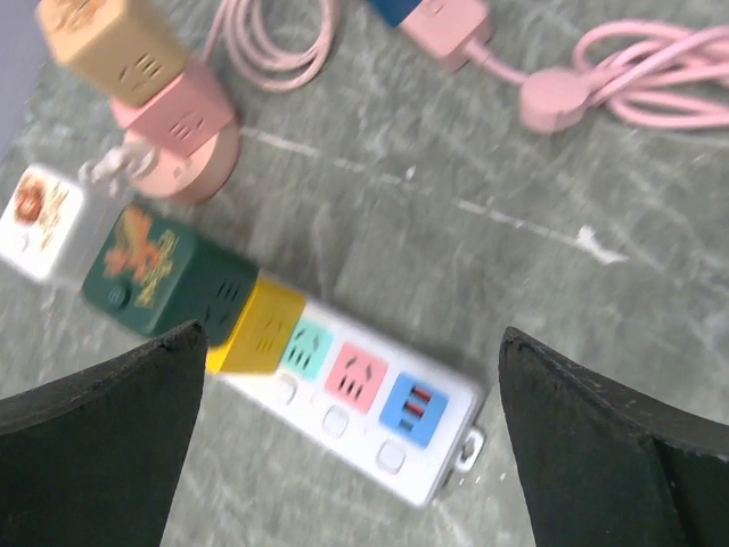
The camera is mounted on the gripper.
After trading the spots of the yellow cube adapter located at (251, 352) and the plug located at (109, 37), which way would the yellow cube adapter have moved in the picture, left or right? Left
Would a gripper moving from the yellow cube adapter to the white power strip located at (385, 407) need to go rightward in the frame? Yes
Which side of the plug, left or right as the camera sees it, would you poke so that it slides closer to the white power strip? Left
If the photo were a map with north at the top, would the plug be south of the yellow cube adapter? No
